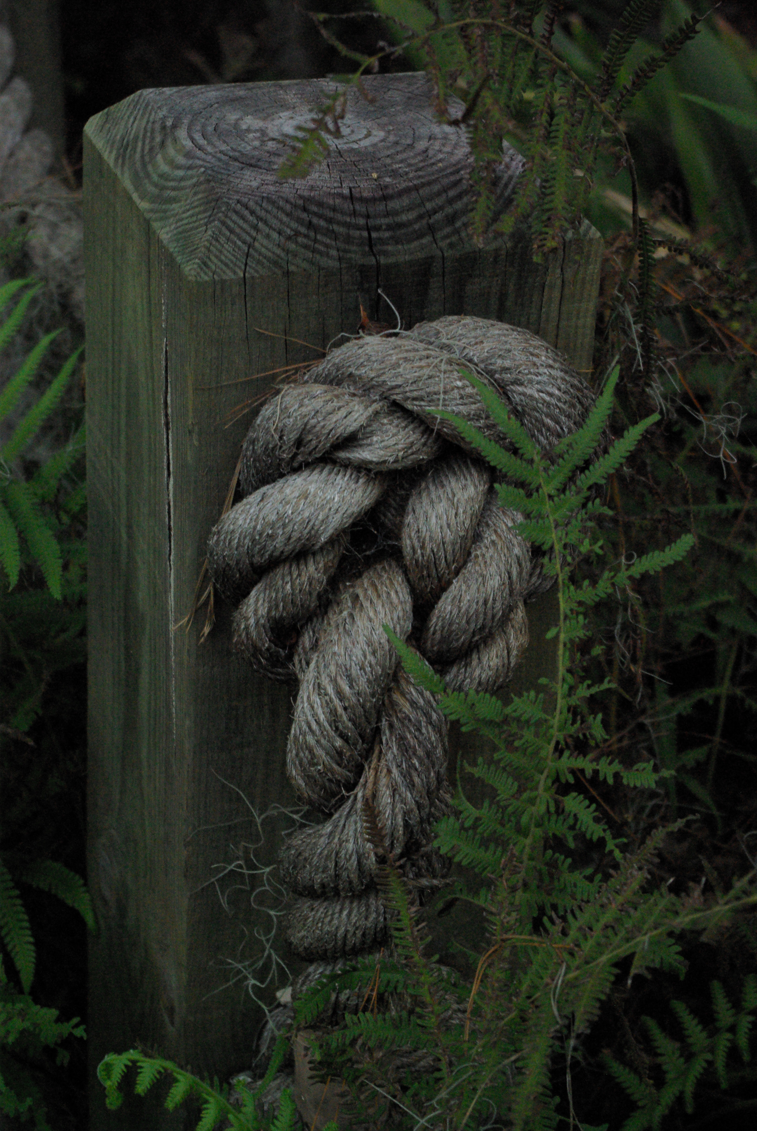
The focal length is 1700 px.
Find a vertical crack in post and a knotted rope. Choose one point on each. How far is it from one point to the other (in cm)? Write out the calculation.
Vertical crack in post: pixel (170, 502), depth ≈ 79.1 cm
Knotted rope: pixel (376, 566), depth ≈ 73.4 cm
Gap across the image ≈ 10.0 cm
Depth gap = 79.1 - 73.4 = 5.7 cm
Distance = √(gap across the image² + depth gap²) = √(10.0² + 5.7²) = 11.5 cm
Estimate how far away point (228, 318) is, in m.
0.738
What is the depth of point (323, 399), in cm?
71.2
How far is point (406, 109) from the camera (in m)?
0.813
